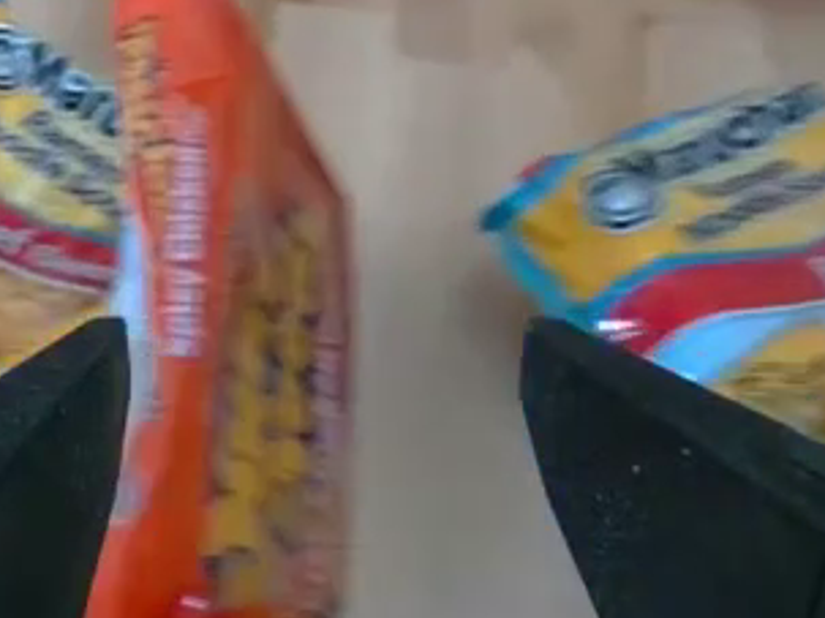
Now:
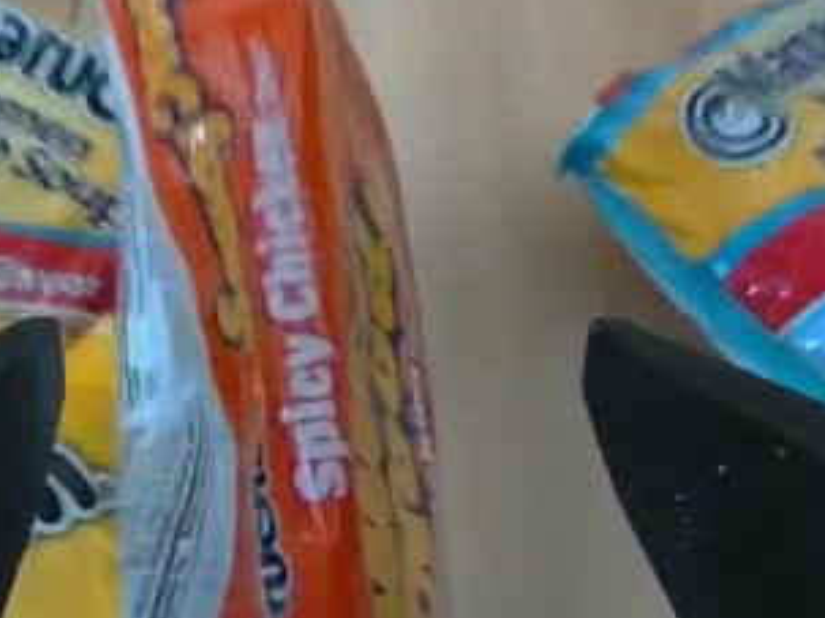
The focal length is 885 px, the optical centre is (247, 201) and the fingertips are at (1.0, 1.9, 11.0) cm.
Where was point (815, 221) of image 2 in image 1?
[668, 280]
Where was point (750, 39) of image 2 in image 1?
[653, 137]
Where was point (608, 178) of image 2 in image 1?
[518, 234]
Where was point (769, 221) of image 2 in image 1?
[632, 277]
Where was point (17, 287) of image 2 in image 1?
[56, 268]
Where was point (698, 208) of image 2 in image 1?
[580, 262]
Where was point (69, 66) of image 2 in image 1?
[116, 118]
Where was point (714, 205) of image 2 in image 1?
[592, 261]
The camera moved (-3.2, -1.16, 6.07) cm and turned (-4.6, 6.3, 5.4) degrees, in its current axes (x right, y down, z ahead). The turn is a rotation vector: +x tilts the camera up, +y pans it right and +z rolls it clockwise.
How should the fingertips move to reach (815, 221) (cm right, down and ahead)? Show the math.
Match in image 1: (668, 280)
Lens distortion: small
With the camera's turn undone = (668, 280) rotated by (4.6, -6.3, -5.4) degrees = (555, 173)
Disparity in x = 555 − 815 = -260 px
Pixels from centre = 555 − 247 = 308 px
Depth = (focal length × move right − pixels from centre × move ahead) ÷ disparity = (885 × (-3.2) − 308 × 6.07) ÷ (-260) = (-2832 − 1869.56) ÷ (-260) = -4701.56 ÷ (-260) = 18.1 cm
Right of the camera ≈ 11.8 cm
Down from the camera ≈ 0.4 cm
From the fingertips = (right, down, depth) − fingertips = (11.8, 0.4, 18.1) − (1.0, 1.9, 11.0) = (10.8, -1.5, 7.1) cm
If I closed now, would that point be between the fingertips? no
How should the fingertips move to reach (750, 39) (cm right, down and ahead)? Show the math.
Match in image 1: (653, 137)
Lens distortion: small
With the camera's turn undone = (653, 137) rotated by (4.6, -6.3, -5.4) degrees = (533, 37)
Disparity in x = 533 − 750 = -217 px
Pixels from centre = 533 − 247 = 286 px
Depth = (focal length × move right − pixels from centre × move ahead) ÷ disparity = (885 × (-3.2) − 286 × 6.07) ÷ (-217) = (-2832 − 1736.02) ÷ (-217) = -4568.02 ÷ (-217) = 21.1 cm
Right of the camera = (x − centre x) × depth ÷ focal length = (750 − 247) × 21.1 ÷ 885 = 12.0 cm
Down from the camera = (y − centre y) × depth ÷ focal length = (39 − 201) × 21.1 ÷ 885 = -3.9 cm
From the fingertips = (right, down, depth) − fingertips = (12.0, -3.9, 21.1) − (1.0, 1.9, 11.0) = (11.0, -5.8, 10.1) cm
If I closed now, would that point be between the fingertips? no
